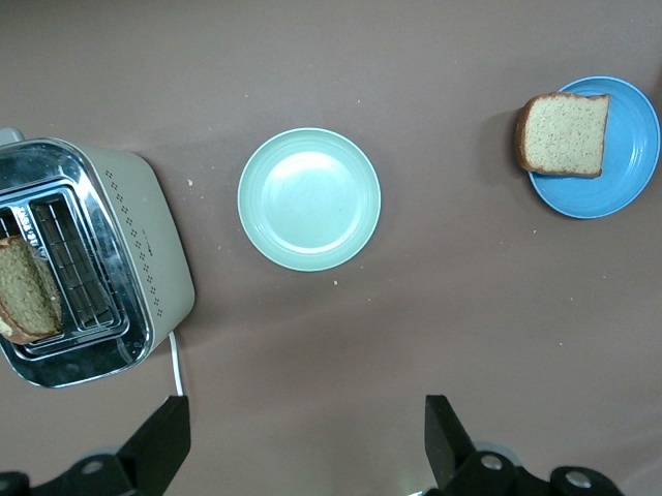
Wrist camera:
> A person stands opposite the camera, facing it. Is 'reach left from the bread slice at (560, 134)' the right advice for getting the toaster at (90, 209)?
No.
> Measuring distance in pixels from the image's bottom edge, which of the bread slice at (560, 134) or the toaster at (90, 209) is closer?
The toaster.
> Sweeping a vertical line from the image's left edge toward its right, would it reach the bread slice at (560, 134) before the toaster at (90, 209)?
No.
